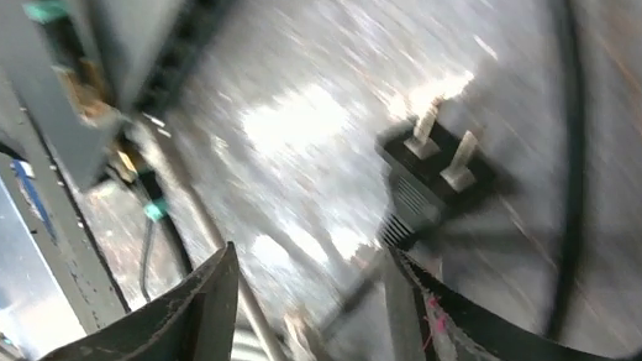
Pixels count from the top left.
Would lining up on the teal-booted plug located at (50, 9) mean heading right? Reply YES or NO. NO
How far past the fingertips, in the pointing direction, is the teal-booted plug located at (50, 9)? 72 mm or so.
